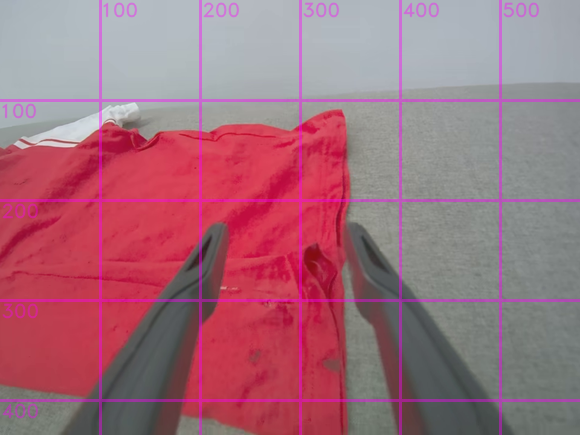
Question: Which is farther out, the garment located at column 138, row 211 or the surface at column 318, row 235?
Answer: The garment located at column 138, row 211.

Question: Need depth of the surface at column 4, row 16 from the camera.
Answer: 517 mm.

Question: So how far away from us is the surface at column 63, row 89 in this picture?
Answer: 618 mm.

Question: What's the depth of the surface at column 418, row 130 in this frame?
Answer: 272 mm.

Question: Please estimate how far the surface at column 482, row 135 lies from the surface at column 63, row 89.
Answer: 785 mm.

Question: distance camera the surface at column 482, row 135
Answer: 256 mm.

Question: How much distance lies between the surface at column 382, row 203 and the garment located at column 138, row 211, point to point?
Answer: 191 mm.

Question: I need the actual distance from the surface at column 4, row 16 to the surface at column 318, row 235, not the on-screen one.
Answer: 767 mm.

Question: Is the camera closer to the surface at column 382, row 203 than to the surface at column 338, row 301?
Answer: No.

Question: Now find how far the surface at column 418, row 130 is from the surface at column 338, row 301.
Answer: 190 mm.

